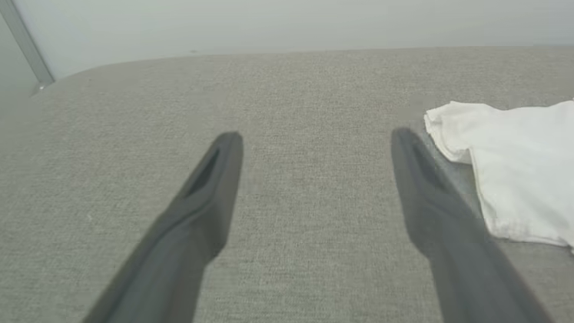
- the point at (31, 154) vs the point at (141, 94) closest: point at (31, 154)
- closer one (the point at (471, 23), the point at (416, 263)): point at (416, 263)
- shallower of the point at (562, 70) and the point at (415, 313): point at (415, 313)
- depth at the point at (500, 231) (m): 0.200
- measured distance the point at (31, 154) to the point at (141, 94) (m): 0.104
